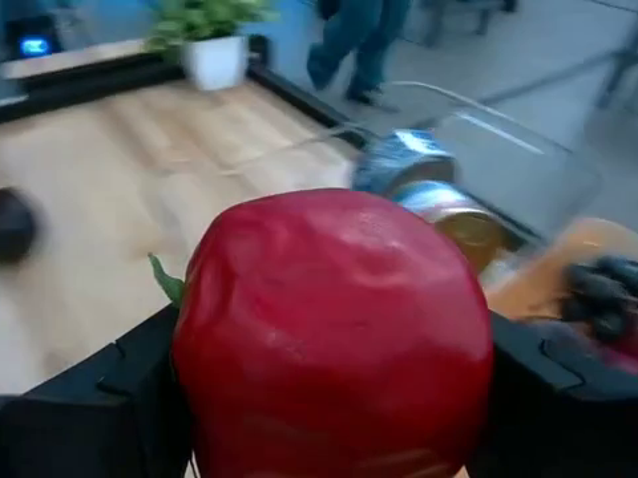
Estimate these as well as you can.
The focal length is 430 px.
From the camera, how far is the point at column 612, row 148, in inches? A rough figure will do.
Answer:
Around 90 inches.
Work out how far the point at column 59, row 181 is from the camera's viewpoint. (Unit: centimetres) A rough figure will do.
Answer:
Around 40 centimetres.
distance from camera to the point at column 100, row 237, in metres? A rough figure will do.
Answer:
Around 0.35 metres.
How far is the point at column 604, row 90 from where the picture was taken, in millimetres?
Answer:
Around 2684 millimetres.
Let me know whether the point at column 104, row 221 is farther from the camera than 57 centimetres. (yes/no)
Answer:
No.
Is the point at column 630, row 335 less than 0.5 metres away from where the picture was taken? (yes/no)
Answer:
Yes.
